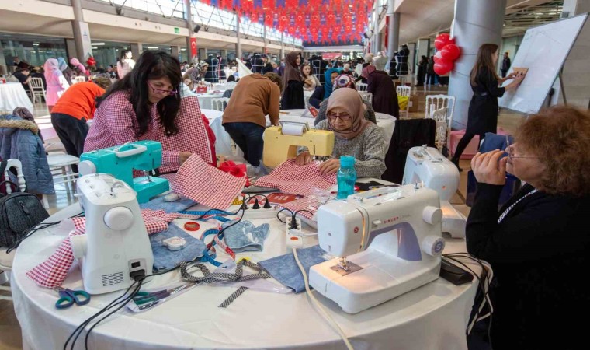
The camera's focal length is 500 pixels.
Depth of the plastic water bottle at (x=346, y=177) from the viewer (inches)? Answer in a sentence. The range from the camera to the plastic water bottle at (x=346, y=177) is 91.3 inches.
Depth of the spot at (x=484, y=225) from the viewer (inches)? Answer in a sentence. The range from the camera to the spot at (x=484, y=225) is 70.5 inches.
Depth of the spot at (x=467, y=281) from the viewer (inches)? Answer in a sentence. The range from the camera to the spot at (x=467, y=281) is 65.8 inches.
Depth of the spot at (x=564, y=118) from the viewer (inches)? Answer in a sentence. The range from the camera to the spot at (x=564, y=118) is 67.0 inches.
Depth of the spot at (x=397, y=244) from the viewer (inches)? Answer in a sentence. The range from the camera to the spot at (x=397, y=244) is 66.5 inches.
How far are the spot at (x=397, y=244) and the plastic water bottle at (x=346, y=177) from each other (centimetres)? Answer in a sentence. The distance from the spot at (x=397, y=244) to the plastic water bottle at (x=346, y=177) is 67.8 centimetres.
